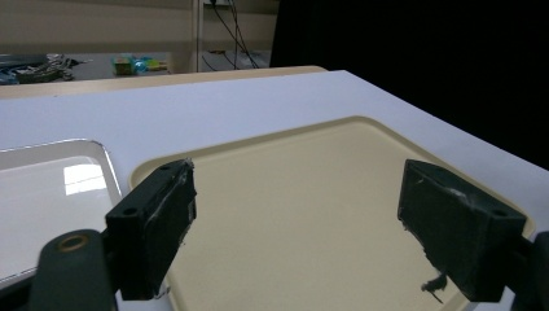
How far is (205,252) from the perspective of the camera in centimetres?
23.0

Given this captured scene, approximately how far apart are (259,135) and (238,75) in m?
0.33

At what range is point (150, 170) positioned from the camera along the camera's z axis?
0.961ft

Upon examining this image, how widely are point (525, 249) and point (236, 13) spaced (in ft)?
5.64

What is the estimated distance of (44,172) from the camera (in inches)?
10.71

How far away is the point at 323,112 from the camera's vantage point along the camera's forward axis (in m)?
0.49

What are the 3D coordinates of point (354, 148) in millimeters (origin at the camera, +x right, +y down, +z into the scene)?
(114, -11, 405)

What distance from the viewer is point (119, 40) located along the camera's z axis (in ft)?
3.90

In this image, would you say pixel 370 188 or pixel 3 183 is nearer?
pixel 3 183

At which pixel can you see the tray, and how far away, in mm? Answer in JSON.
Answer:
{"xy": [311, 195], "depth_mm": 310}

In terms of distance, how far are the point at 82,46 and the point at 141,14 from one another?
0.893 ft

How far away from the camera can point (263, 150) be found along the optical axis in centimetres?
36.1

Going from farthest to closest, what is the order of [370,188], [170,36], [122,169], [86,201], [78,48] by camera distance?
1. [170,36]
2. [78,48]
3. [370,188]
4. [122,169]
5. [86,201]

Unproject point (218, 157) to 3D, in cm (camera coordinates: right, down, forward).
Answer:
(-6.7, 0.2, 33.4)

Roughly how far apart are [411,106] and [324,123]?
0.25m

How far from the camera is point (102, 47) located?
116.4 cm

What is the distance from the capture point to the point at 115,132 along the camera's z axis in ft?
1.12

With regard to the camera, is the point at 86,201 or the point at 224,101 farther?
the point at 224,101
